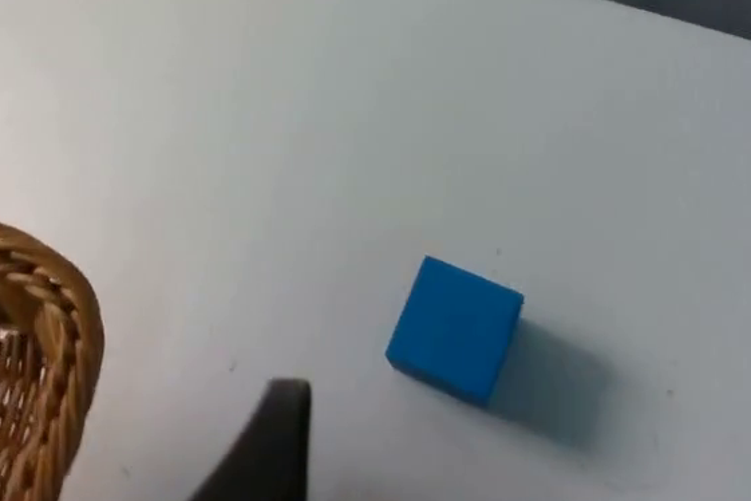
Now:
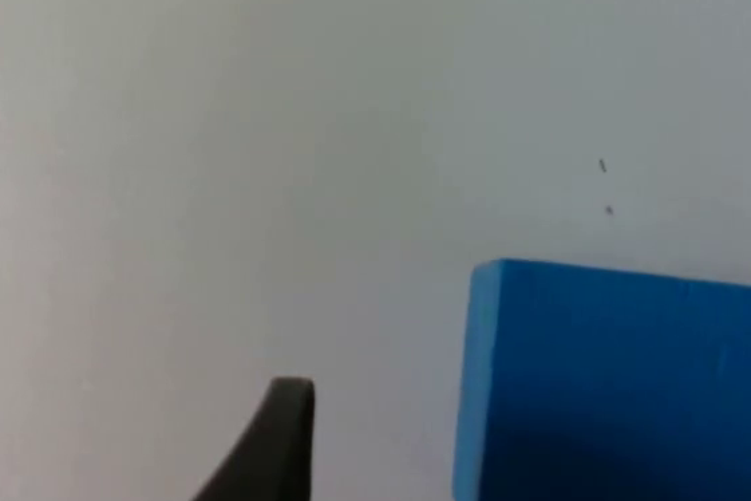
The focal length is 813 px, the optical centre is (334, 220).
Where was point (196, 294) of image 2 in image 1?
[314, 254]
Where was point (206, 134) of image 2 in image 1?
[341, 187]
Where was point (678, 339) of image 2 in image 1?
[493, 301]
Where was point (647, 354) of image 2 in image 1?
[480, 303]
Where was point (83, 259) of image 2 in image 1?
[270, 225]
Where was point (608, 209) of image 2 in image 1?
[509, 270]
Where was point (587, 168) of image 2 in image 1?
[506, 249]
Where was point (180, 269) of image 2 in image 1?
[310, 242]
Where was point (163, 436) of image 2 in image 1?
[280, 310]
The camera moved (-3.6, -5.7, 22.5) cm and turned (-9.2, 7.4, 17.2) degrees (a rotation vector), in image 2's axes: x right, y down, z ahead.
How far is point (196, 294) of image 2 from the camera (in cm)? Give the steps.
Same point in image 1: (314, 254)
Lens distortion: small
Without the rotation = (314, 254) rotated by (9.2, -7.4, -17.2) degrees = (200, 145)
Disparity in y = 145 - 294 = -149 px
Pixels from centre = 145 - 220 = -75 px
Depth = (focal length · move down - pixels from centre · move ahead) / disparity = (813 · (-5.7) - (-75) · 22.5) / (-149) = (-4634.1 - (-1687.5)) / (-149) = -2946.6 / (-149) = 19.8 cm
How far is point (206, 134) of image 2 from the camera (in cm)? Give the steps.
Same point in image 1: (341, 187)
Lens distortion: small
Without the rotation = (341, 187) rotated by (9.2, -7.4, -17.2) degrees = (206, 71)
Disparity in y = 71 - 134 = -63 px
Pixels from centre = 71 - 220 = -149 px
Depth = (focal length · move down - pixels from centre · move ahead) / disparity = (813 · (-5.7) - (-149) · 22.5) / (-63) = (-4634.1 - (-3352.5)) / (-63) = -1281.6 / (-63) = 20.3 cm
